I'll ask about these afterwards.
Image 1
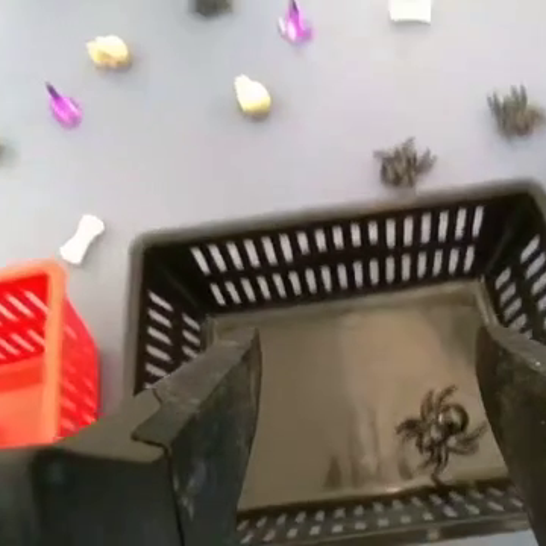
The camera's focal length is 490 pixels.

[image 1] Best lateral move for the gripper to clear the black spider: left.
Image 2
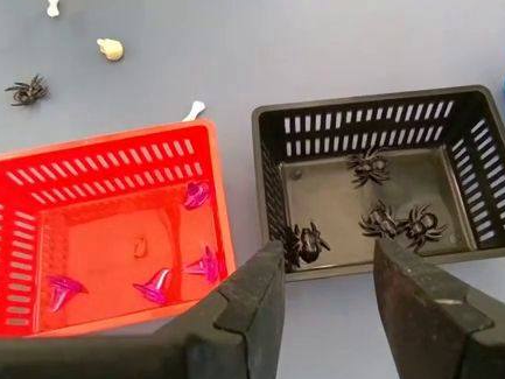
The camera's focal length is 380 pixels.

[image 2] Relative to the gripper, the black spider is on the left.
